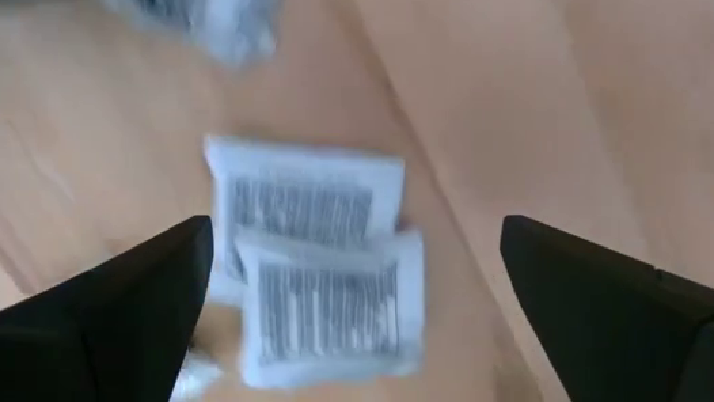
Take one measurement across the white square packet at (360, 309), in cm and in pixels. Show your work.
True size ~ 5.6 cm
Edges: (244, 311), (424, 308)
Size in pixels = sqrt((424 - 244)**2 + (311 - 308)**2) = 180 px
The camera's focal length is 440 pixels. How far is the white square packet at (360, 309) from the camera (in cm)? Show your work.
Depth = focal length * true size / size in pixels = 440 * 5.6 / 180 = 13.7 cm
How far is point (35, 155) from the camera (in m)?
0.13
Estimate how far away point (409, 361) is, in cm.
14.2
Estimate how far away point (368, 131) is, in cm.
12.4
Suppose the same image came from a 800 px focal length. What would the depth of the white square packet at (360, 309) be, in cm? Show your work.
Depth = focal length * true size / size in pixels = 800 * 5.6 / 180 = 24.9 cm
